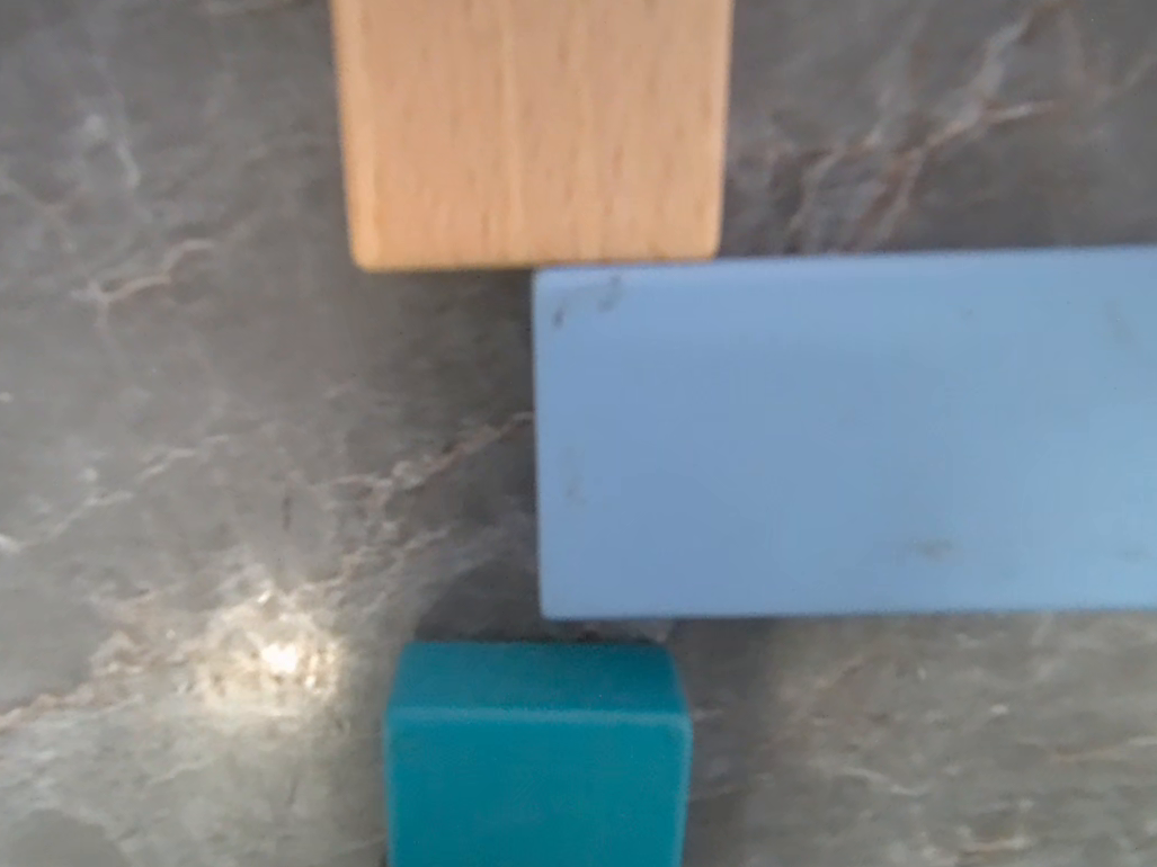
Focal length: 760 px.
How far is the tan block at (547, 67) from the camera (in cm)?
5.6
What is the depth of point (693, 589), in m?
0.067
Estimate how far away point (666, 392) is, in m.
0.062
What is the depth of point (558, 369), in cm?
6.2
